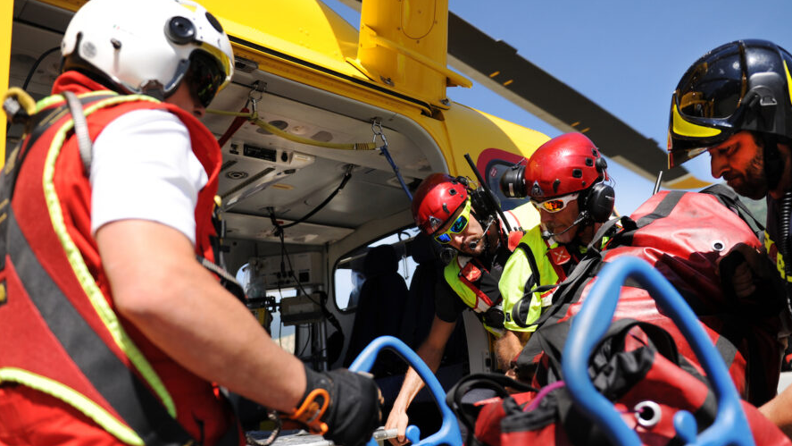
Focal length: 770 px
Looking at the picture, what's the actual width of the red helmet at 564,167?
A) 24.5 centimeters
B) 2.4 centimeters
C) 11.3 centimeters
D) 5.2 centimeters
A

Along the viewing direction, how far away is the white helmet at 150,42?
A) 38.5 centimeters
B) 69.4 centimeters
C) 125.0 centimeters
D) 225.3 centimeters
C

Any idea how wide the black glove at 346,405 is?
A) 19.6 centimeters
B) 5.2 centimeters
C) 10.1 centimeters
C

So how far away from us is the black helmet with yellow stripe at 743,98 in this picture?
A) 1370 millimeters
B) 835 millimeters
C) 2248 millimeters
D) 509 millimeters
A

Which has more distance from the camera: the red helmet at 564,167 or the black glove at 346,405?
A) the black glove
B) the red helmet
B

